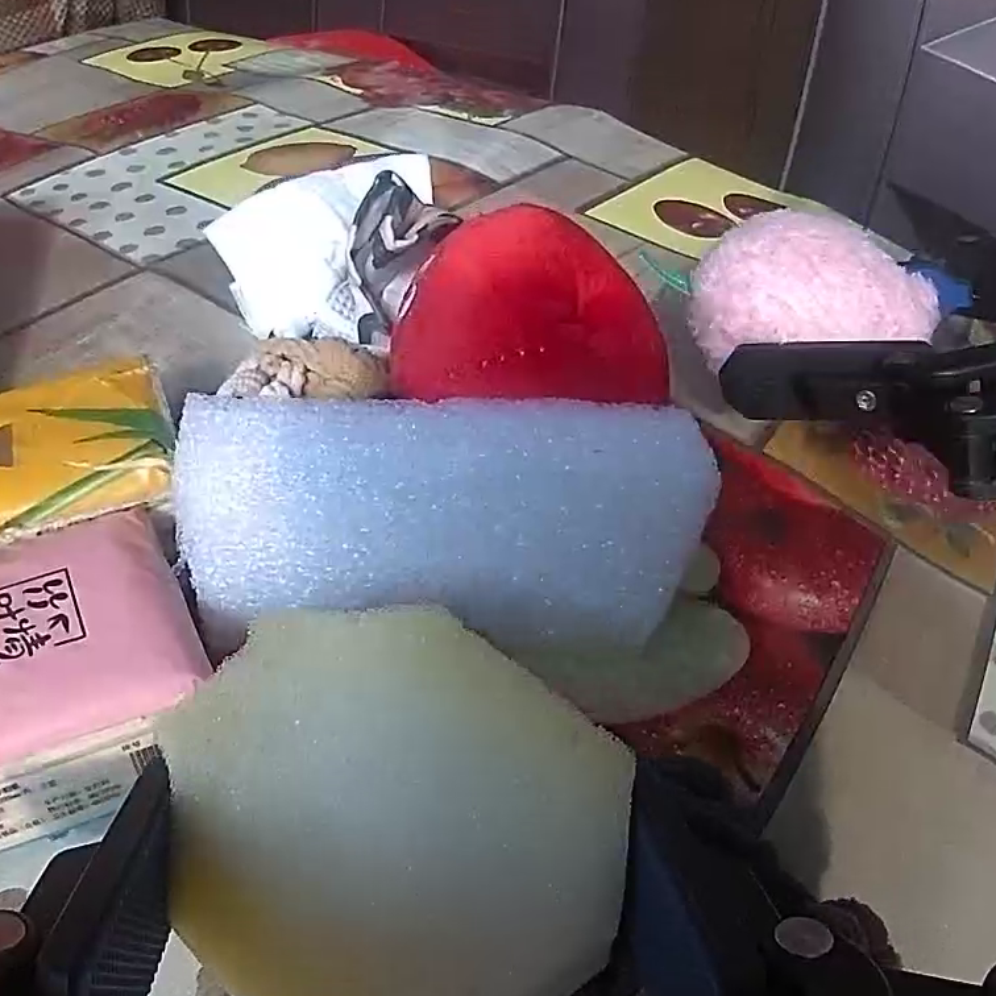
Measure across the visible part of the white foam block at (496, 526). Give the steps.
Real size ≈ 8.9 cm
Edge pixels: (179, 522), (700, 530)
Size in the image = √((700 − 179)² + (530 − 522)²) = 521 px
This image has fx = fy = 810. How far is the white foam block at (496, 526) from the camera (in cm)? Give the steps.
Distance = focal length × real size / size in the image = 810 × 8.9 / 521 = 13.8 cm
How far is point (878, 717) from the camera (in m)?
0.155
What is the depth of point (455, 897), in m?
0.093
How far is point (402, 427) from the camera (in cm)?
12.9
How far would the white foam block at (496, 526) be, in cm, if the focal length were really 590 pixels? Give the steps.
Distance = focal length × real size / size in the image = 590 × 8.9 / 521 = 10.1 cm
